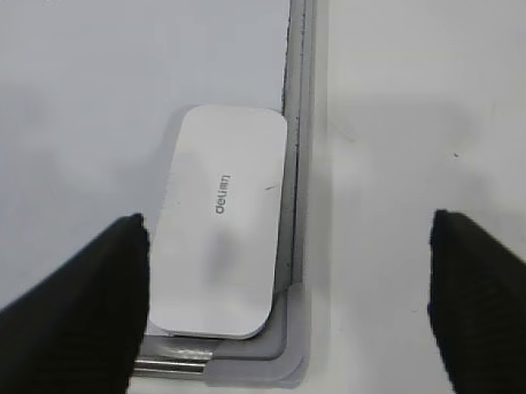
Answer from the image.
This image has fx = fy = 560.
Along the approach vector, what's the offset from the TCP to the white eraser at [219, 217]?
Roughly 14.3 cm.
lateral delta fingertips to the white eraser at [219, 217]
3.2 cm left.
